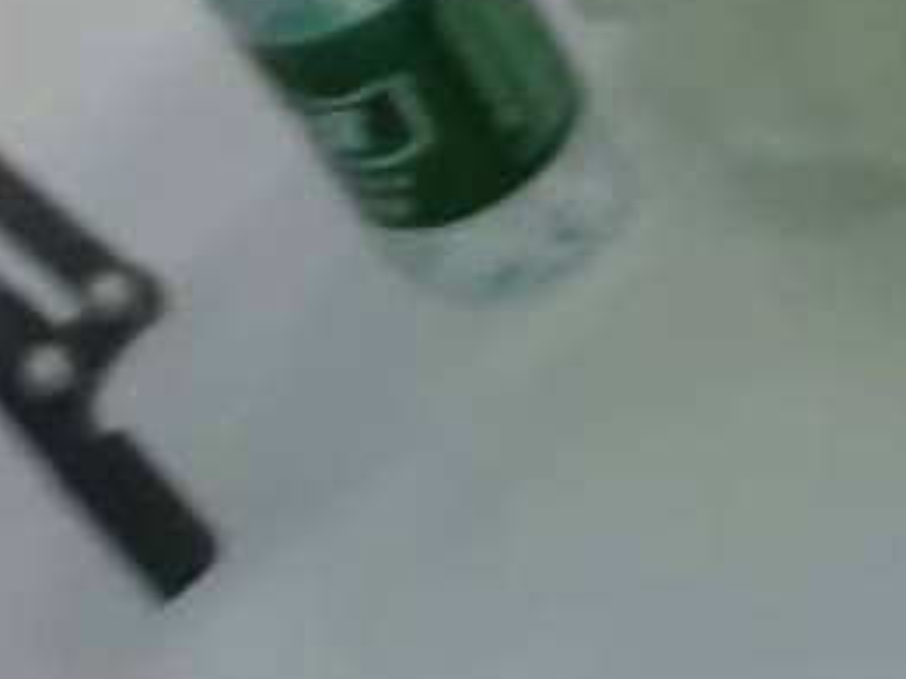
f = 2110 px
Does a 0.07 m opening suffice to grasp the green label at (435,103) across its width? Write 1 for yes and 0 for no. 1
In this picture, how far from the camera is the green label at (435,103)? 42.6 cm
